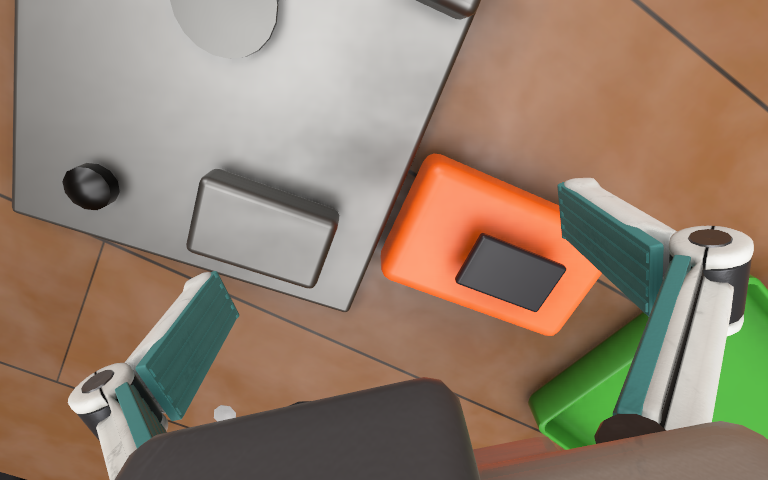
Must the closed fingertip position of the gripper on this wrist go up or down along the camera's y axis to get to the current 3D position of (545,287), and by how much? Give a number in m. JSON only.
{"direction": "down", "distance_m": 0.022}

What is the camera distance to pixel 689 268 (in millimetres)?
100

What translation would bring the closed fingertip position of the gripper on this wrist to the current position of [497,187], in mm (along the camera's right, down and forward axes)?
(62, -35, 54)

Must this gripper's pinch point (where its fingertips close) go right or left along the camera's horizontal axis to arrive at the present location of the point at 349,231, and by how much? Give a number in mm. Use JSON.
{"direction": "left", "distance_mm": 24}

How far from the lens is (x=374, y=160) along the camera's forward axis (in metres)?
0.241

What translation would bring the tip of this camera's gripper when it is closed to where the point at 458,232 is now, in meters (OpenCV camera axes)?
(0.042, -0.010, 0.061)

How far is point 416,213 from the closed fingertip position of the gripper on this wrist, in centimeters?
6.2

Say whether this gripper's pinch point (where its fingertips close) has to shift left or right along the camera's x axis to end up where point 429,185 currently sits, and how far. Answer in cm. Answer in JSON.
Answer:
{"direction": "right", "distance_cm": 2.4}

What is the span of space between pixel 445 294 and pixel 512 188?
7.6 centimetres

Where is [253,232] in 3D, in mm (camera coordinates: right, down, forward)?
(-75, -4, 232)

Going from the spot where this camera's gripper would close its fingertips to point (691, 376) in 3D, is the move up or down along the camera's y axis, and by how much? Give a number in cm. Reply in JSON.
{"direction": "down", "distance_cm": 2.1}

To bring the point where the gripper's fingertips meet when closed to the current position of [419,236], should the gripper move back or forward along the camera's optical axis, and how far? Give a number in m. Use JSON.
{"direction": "forward", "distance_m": 0.061}

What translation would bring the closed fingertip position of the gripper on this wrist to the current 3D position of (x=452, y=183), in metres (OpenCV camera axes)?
(0.036, -0.036, 0.049)

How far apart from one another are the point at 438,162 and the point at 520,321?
11.9 centimetres

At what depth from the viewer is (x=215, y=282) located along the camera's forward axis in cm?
16.9

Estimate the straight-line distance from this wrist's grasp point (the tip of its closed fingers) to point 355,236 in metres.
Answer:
0.091

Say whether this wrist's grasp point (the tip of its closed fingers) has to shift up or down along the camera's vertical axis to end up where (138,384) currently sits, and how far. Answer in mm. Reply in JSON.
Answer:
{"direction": "down", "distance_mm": 39}

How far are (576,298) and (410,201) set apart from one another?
123 millimetres

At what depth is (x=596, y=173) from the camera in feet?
0.842

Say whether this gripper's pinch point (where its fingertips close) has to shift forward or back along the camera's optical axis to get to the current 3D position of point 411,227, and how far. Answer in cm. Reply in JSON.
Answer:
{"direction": "forward", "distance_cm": 6.0}
